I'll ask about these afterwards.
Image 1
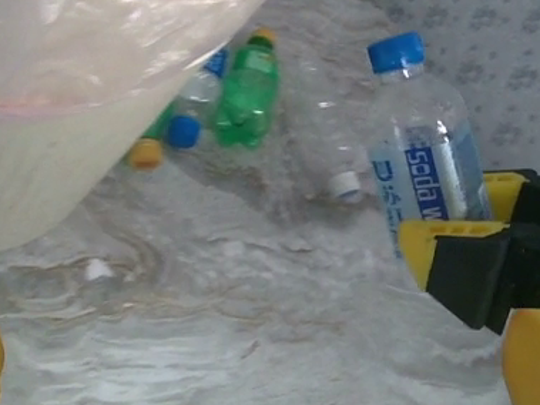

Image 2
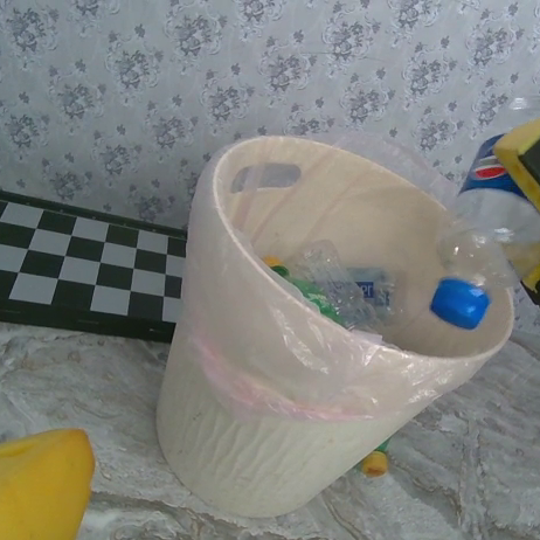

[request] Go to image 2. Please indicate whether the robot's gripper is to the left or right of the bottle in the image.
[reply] Left
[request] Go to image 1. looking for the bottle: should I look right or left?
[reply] Right
